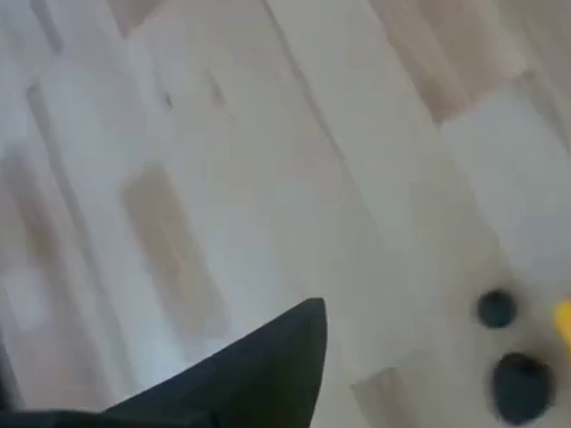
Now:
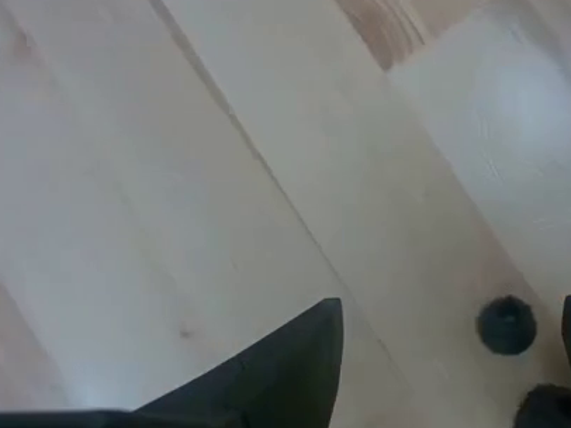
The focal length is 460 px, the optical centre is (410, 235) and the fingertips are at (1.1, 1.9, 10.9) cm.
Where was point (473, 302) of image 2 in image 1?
[474, 290]
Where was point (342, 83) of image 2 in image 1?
[408, 131]
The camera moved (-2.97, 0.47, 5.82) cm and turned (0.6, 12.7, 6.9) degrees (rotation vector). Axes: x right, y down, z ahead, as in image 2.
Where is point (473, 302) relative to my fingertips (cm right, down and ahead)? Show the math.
Match in image 1: (474, 290)
Lens distortion: small
Corrected for the turn = (474, 290) rotated by (-0.6, -12.7, -6.9) degrees = (378, 293)
Disparity in x = 378 - 473 = -95 px
Pixels from centre = 378 - 410 = -32 px
Depth = (focal length · move right - pixels from centre · move ahead) / disparity = (460 · (-2.97) - (-32) · 5.82) / (-95) = (-1366.2 - (-186.24)) / (-95) = -1179.96 / (-95) = 12.4 cm
Right of the camera = (x - centre x) · depth / focal length = (473 - 410) · 12.4 / 460 = 1.7 cm
Down from the camera = (y - centre y) · depth / focal length = (302 - 235) · 12.4 / 460 = 1.8 cm
From the fingertips = (right, down, depth) - fingertips = (1.7, 1.8, 12.4) - (1.1, 1.9, 10.9) = (0.6, -0.1, 1.5) cm
Between the fingers? maybe
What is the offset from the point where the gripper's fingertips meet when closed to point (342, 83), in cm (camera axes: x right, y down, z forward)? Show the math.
Match in image 1: (408, 131)
Lens distortion: small
Corrected for the turn = (408, 131) rotated by (-0.6, -12.7, -6.9) degrees = (292, 140)
Disparity in y = 140 - 83 = 57 px
Pixels from centre = 140 - 235 = -95 px
Depth = (focal length · move down - pixels from centre · move ahead) / disparity = (460 · 0.47 - (-95) · 5.82) / 57 = (216.2 - (-552.9)) / 57 = 769.1 / 57 = 13.5 cm
Right of the camera = (x - centre x) · depth / focal length = (342 - 410) · 13.5 / 460 = -2.0 cm
Down from the camera = (y - centre y) · depth / focal length = (83 - 235) · 13.5 / 460 = -4.5 cm
From the fingertips = (right, down, depth) - fingertips = (-2.0, -4.5, 13.5) - (1.1, 1.9, 10.9) = (-3.1, -6.4, 2.6) cm
Between the fingers? no
